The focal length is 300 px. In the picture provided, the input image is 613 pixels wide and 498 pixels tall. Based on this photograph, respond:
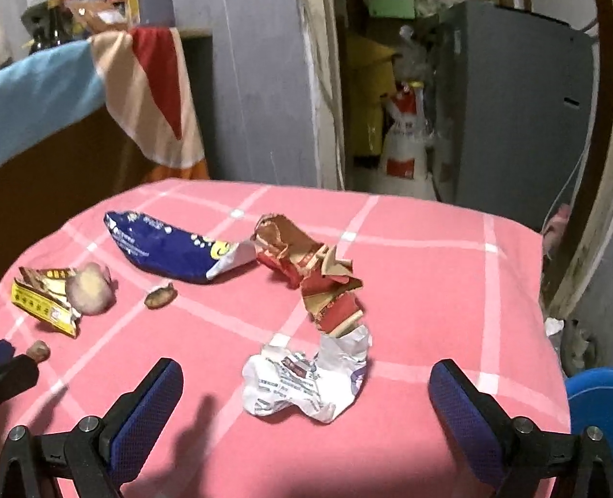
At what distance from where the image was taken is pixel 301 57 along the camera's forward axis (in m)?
0.51

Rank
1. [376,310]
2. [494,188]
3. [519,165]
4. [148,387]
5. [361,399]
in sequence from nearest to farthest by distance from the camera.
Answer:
1. [148,387]
2. [361,399]
3. [376,310]
4. [519,165]
5. [494,188]

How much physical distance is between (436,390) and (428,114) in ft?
4.90

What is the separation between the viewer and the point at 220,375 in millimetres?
136

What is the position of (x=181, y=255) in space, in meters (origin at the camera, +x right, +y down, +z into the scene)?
(-0.094, 0.004, 0.212)

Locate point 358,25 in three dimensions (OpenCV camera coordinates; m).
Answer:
(0.286, -1.245, 1.286)

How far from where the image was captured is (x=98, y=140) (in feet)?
1.09

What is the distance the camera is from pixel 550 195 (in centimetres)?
78.2

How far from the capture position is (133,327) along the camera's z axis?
0.17 metres

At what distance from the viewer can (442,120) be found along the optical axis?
1.09 metres

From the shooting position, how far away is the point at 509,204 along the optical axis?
87.2 centimetres

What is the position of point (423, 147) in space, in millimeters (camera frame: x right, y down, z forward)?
(592, -523, 1372)

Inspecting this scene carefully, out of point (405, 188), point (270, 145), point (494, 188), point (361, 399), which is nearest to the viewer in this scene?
point (361, 399)

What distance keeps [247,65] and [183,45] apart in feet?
0.56

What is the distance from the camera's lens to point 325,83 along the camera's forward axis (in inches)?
21.40

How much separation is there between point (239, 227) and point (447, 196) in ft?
3.32

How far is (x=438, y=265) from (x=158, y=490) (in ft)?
0.64

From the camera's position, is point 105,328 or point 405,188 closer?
point 105,328

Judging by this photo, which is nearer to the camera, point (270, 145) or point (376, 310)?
point (376, 310)

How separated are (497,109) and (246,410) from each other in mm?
989

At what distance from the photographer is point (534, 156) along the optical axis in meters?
0.74

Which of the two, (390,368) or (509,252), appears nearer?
(390,368)

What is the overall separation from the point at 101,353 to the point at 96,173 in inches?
12.45
